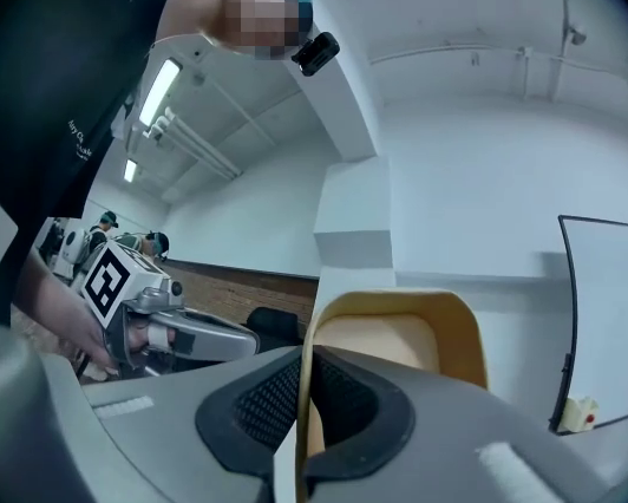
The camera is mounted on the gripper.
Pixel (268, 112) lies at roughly one hundred sixty-three centimetres from the camera.
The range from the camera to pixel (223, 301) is one hundred sixty-six centimetres.
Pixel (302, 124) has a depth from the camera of one hundred seventy-three centimetres.
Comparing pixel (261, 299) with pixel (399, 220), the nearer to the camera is pixel (399, 220).
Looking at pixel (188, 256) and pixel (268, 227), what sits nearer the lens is pixel (268, 227).
